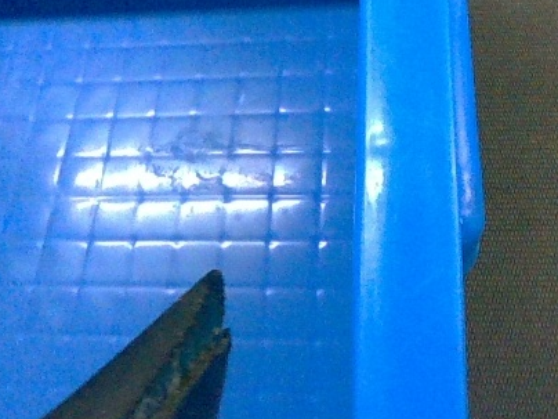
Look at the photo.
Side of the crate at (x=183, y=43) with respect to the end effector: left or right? Left.
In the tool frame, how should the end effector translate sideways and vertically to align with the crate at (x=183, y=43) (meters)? 0.099 meters to the left; 0.023 meters down.
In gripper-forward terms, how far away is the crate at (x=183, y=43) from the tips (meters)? Roughly 0.206 meters.
